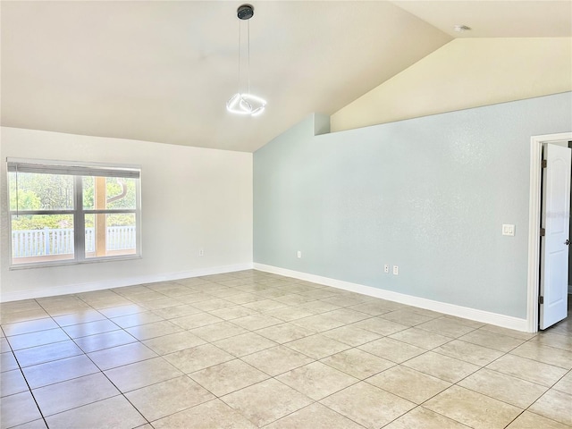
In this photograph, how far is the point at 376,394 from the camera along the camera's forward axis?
8.61 feet

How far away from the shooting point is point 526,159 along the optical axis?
3.85m

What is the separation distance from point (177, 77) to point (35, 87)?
1.59 metres

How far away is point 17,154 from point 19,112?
0.65 metres

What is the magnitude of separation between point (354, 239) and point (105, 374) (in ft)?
12.3

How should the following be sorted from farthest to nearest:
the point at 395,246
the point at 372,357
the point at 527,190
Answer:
the point at 395,246, the point at 527,190, the point at 372,357

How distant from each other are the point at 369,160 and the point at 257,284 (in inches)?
106

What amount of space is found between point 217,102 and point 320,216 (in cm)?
241

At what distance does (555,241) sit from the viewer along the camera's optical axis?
4.03 m

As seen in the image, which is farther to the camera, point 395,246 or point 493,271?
point 395,246

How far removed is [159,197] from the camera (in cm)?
627

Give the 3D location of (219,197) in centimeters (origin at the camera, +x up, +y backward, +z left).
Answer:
(31, -703, 127)

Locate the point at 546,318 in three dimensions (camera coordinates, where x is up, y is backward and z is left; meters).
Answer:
(-1.11, -3.92, -2.77)

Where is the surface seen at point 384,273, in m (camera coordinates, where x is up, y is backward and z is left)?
(-0.82, -5.20, -1.39)

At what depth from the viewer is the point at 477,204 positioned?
4219mm

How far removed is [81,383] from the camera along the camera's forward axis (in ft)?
9.07

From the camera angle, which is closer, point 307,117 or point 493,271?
point 493,271

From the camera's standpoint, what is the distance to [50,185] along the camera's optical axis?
5.34 m

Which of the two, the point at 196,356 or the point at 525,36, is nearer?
the point at 196,356

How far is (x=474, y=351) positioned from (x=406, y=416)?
4.60 ft

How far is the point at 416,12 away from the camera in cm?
393

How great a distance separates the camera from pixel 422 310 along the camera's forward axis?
4.66 m

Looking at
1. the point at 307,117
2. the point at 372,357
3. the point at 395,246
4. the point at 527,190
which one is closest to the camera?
the point at 372,357
